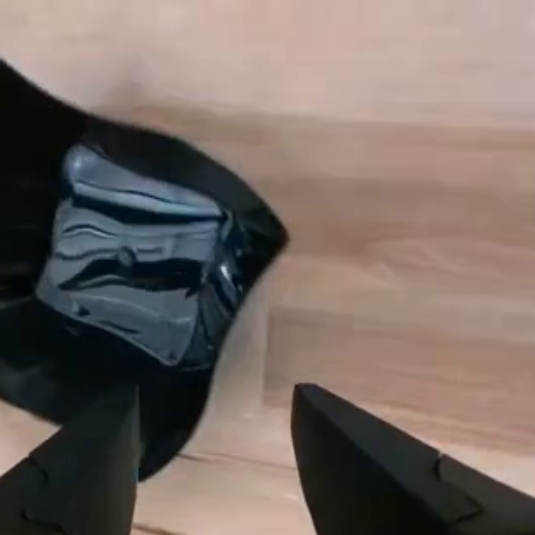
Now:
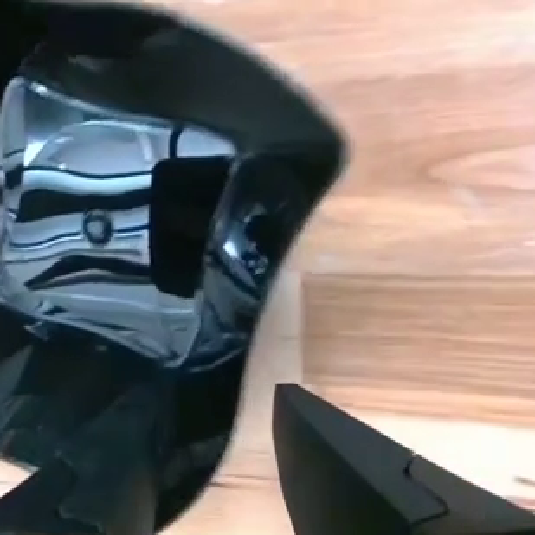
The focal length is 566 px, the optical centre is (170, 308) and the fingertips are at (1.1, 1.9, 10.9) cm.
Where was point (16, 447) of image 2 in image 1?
[51, 408]
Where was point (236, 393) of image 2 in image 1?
[207, 389]
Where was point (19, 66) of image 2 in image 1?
[80, 136]
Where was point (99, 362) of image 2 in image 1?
[115, 357]
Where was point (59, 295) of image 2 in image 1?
[91, 304]
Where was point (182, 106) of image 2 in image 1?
[191, 183]
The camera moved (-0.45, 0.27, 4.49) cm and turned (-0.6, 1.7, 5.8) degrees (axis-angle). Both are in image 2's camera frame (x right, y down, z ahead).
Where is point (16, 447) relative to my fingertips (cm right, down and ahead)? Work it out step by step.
Same point in image 1: (51, 408)
Lens distortion: small
Without the rotation = (51, 408) rotated by (0.6, -1.7, -5.8) degrees = (44, 415)
Parallax in y = 415 - 447 = -32 px
Pixels from centre = 415 - 308 = 107 px
Depth = (focal length · move down - pixels from centre · move ahead) / parallax = (566 · 0.27 - 107 · 4.49) / (-32) = (152.82 - 480.43) / (-32) = -327.61 / (-32) = 10.2 cm
Right of the camera = (x - centre x) · depth / focal length = (16 - 170) · 10.2 / 566 = -2.8 cm
Down from the camera = (y - centre y) · depth / focal length = (447 - 308) · 10.2 / 566 = 2.5 cm
From the fingertips = (right, down, depth) - fingertips = (-2.8, 2.5, 10.2) - (1.1, 1.9, 10.9) = (-3.9, 0.6, -0.7) cm
If I closed now, would that point be between the fingertips? maybe
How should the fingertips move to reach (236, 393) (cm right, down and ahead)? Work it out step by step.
Same point in image 1: (207, 389)
Lens distortion: small
Without the rotation = (207, 389) rotated by (0.6, -1.7, -5.8) degrees = (198, 380)
Parallax in x = 198 - 236 = -38 px
Pixels from centre = 198 - 170 = 28 px
Depth = (focal length · move right - pixels from centre · move ahead) / parallax = (566 · (-0.45) - 28 · 4.49) / (-38) = (-254.7 - 125.72) / (-38) = -380.42 / (-38) = 10.0 cm
Right of the camera = (x - centre x) · depth / focal length = (236 - 170) · 10.0 / 566 = 1.2 cm
Down from the camera = (y - centre y) · depth / focal length = (393 - 308) · 10.0 / 566 = 1.5 cm
From the fingertips = (right, down, depth) - fingertips = (1.2, 1.5, 10.0) - (1.1, 1.9, 10.9) = (0.1, -0.4, -0.9) cm
If I closed now, would that point be between the fingertips? yes
